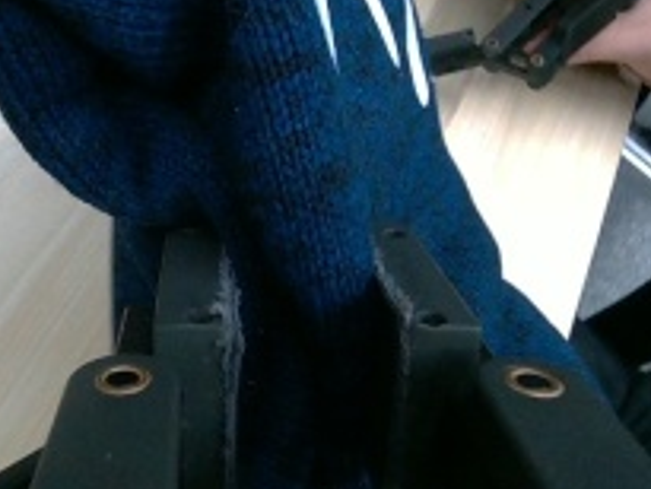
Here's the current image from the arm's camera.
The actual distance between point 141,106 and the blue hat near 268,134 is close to 21 mm.
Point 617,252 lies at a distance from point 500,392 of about 1370 mm.
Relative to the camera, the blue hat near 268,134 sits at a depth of 83 mm.
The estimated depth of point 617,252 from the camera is 1347 mm.
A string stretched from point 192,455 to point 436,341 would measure 30 mm.
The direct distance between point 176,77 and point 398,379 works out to 48 mm.
